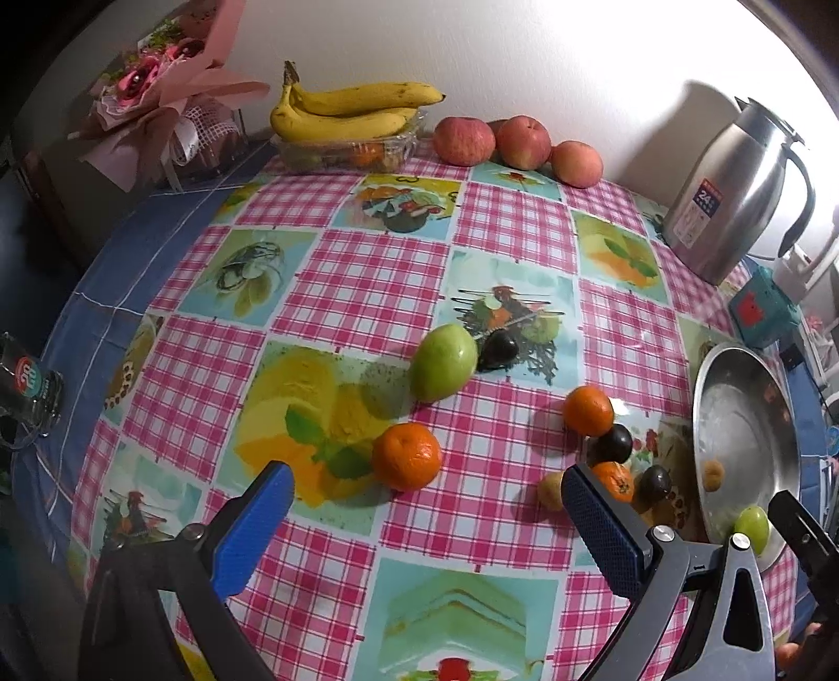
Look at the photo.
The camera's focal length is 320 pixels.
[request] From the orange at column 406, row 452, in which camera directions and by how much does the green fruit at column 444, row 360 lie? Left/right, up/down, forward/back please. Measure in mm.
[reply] 21 millimetres to the right, 49 millimetres up and 25 millimetres forward.
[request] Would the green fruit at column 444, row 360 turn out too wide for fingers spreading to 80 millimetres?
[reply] No.
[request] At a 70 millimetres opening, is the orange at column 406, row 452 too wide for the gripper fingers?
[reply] No.
